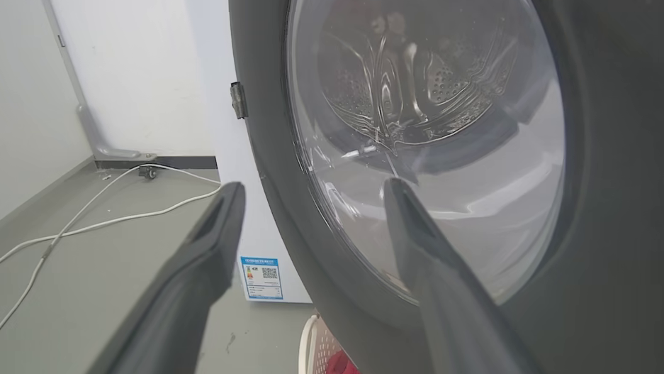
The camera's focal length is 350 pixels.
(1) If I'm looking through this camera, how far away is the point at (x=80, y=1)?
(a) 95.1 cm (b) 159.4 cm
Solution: (a) 95.1 cm
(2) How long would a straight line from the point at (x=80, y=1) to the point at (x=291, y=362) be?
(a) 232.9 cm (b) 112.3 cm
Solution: (b) 112.3 cm
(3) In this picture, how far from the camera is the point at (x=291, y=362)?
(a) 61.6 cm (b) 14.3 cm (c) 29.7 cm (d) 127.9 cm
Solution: (a) 61.6 cm
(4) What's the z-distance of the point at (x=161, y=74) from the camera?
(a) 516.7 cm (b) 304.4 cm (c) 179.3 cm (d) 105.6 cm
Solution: (d) 105.6 cm
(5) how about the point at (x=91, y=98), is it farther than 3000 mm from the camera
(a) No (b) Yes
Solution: (a) No
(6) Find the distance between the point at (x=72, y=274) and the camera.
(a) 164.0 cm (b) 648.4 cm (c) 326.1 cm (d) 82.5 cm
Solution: (d) 82.5 cm
